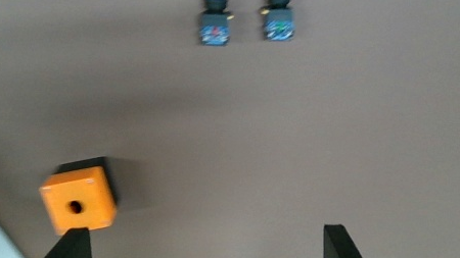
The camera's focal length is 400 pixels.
Taking the yellow-capped button seen at (278, 8) as reference, the orange square box seen at (80, 201) appears on the left side in the photo.
Relative to the orange square box seen at (80, 201), the red-capped button seen at (214, 14) is on the right in the image.
